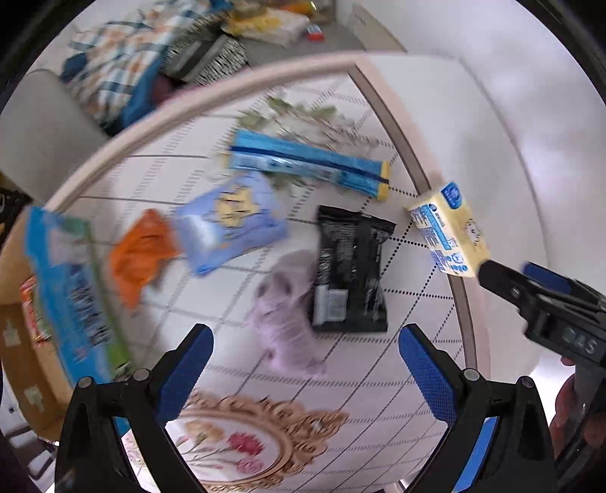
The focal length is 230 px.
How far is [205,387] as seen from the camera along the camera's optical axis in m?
0.22

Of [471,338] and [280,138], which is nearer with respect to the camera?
[280,138]

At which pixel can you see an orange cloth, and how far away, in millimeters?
(142,254), 175 millimeters

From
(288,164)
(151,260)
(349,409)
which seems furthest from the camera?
(349,409)

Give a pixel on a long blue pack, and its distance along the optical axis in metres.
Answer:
(307, 163), 0.215 metres

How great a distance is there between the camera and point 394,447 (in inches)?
9.76

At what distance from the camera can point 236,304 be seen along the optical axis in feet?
0.74

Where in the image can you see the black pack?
(350, 273)

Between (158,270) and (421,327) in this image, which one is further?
(421,327)

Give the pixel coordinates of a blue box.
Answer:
(72, 292)

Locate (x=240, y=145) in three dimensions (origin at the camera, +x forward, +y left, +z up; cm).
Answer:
(21.1, 6.6, 11.5)

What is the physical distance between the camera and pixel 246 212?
201 millimetres

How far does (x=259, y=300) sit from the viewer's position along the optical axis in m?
0.22

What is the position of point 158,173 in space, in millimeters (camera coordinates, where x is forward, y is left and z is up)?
(216, 169, 97)

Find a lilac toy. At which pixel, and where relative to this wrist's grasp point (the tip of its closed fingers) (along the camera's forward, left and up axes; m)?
(284, 322), offset (0.067, 0.018, -0.022)

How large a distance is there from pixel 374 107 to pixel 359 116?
3.0 centimetres

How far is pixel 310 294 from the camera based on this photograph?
0.23m

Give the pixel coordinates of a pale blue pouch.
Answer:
[231, 223]

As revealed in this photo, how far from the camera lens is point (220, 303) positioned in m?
0.23

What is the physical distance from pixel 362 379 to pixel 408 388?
0.238 ft

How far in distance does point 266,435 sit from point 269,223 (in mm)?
256

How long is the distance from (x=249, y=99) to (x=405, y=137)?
0.20 metres

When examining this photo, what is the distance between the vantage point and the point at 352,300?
0.22m
